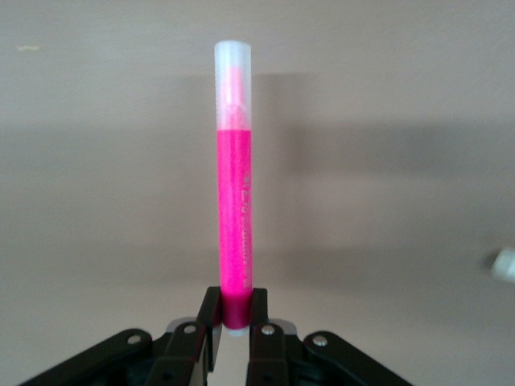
Input: Give an estimate of the overall length of the pen located at (x=233, y=201). Round it.
Output: 5 in
Input: Does a 1.1 in opening suffice to grasp the pen located at (x=233, y=201) across its width? Reply YES or NO.
Output: YES
